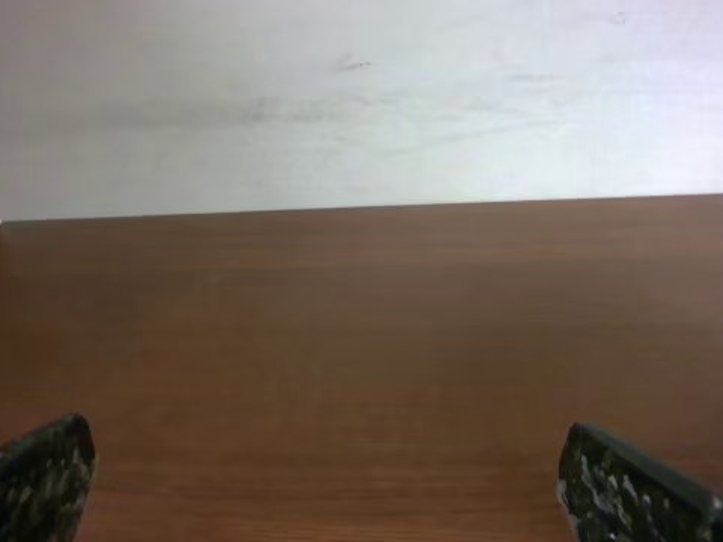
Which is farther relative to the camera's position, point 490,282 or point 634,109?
point 634,109

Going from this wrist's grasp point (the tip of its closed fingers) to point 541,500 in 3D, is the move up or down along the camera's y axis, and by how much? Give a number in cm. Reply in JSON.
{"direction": "down", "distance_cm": 9.2}

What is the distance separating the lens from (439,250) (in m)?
0.526

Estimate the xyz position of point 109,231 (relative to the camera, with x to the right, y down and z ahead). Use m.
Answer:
(-0.332, -0.053, 0.624)

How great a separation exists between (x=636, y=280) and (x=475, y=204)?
0.220 m

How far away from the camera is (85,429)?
0.293 feet

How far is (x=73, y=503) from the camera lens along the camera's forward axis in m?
0.085

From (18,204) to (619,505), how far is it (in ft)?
2.606

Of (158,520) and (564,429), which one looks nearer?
(158,520)

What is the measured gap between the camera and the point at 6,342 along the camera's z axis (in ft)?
1.398

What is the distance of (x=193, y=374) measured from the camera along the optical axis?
1.234 ft

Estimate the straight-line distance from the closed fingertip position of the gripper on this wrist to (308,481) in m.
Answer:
0.215

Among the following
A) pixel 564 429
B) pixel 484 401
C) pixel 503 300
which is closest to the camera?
pixel 564 429

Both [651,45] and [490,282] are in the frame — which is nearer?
[490,282]

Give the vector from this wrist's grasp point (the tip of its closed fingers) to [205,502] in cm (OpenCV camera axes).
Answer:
(-8.5, 10.1, 18.4)

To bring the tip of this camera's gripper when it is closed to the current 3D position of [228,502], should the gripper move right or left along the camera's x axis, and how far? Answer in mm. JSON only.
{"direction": "left", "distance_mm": 72}

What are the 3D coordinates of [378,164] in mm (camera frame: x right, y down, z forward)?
(21, -131, 608)

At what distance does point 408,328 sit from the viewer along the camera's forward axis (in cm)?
41.1

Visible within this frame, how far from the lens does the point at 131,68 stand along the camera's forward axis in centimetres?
56.3

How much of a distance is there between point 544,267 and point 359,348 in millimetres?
210

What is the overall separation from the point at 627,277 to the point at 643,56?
0.254m

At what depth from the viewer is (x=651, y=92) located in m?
0.551

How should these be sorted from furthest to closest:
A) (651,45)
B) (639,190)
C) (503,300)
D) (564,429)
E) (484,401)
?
1. (639,190)
2. (651,45)
3. (503,300)
4. (484,401)
5. (564,429)

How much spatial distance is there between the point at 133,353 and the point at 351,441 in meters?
0.211

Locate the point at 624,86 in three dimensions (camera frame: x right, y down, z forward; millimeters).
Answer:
(288, -203, 549)

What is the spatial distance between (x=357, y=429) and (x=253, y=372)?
0.329 feet

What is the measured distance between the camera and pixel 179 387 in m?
0.363
